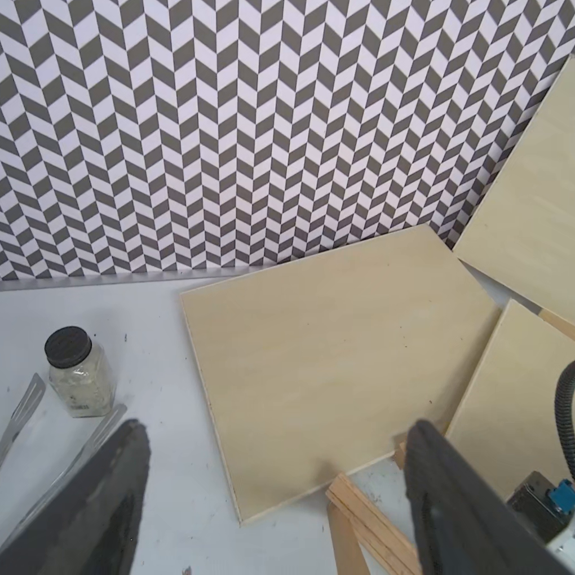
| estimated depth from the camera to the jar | 417mm |
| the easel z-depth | 375mm |
